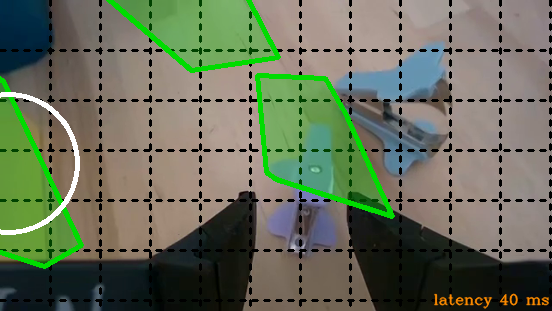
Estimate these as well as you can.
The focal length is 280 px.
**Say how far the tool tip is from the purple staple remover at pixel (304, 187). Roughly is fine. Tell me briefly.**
Straight-line range from the fingertips to the purple staple remover at pixel (304, 187): 0.02 m.

